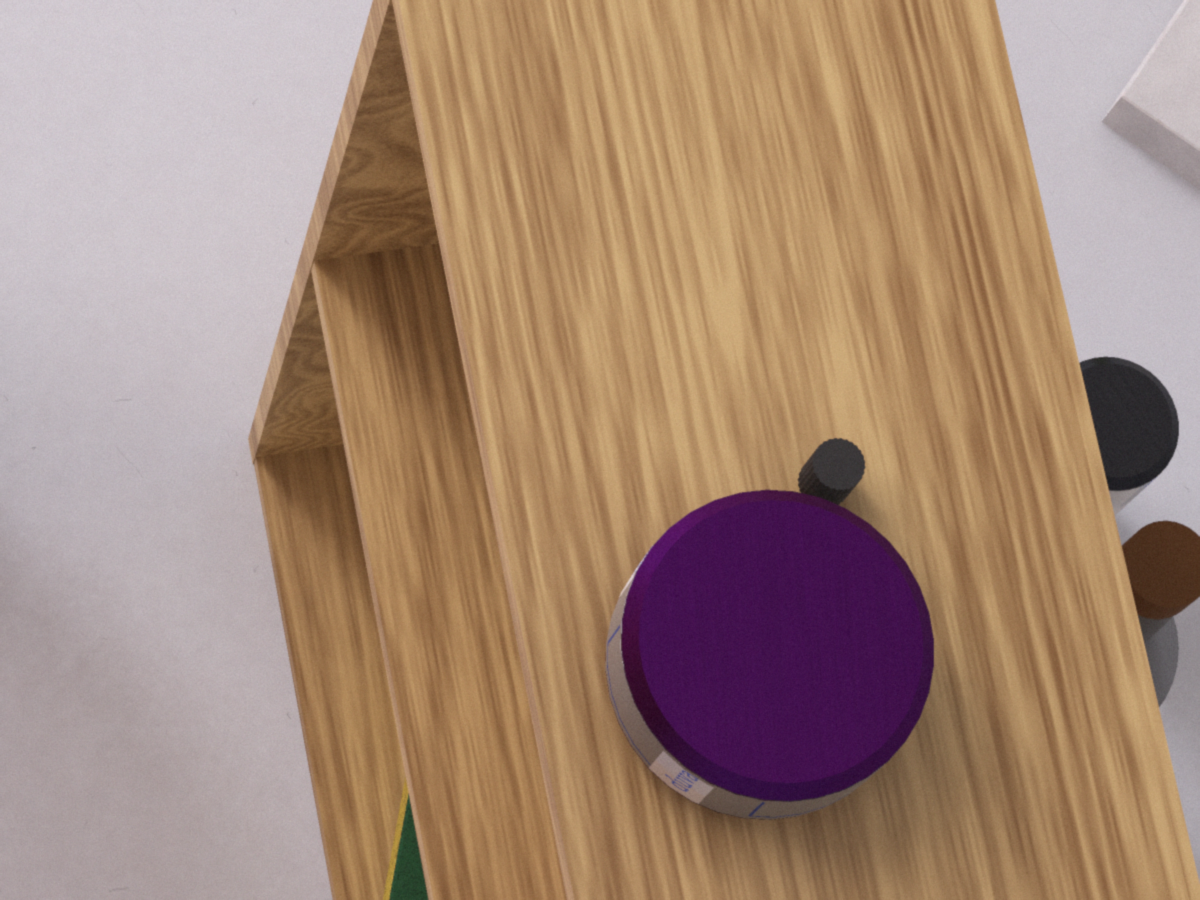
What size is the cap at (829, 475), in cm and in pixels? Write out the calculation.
Physical size ≈ 1.8 cm
Endpoints: (815, 495), (853, 444)
Apparent size = √((853 − 815)² + (495 − 444)²) = 64 px
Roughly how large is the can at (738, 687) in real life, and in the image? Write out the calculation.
Physical size ≈ 8.8 cm
Endpoints: (659, 778), (877, 532)
Apparent size = √((877 − 659)² + (778 − 532)²) = 329 px
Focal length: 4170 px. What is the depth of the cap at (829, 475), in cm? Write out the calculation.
Depth = focal length × physical size ÷ apparent size = 4170 × 1.8 ÷ 64 = 117.3 cm
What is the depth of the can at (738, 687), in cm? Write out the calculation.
Depth = focal length × physical size ÷ apparent size = 4170 × 8.8 ÷ 329 = 111.5 cm
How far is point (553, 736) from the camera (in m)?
1.125
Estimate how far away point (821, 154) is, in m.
1.182
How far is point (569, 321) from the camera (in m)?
1.157
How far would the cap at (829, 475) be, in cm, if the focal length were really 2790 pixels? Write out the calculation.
Depth = focal length × physical size ÷ apparent size = 2790 × 1.8 ÷ 64 = 78.5 cm
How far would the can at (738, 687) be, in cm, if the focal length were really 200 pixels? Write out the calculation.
Depth = focal length × physical size ÷ apparent size = 200 × 8.8 ÷ 329 = 5.3 cm
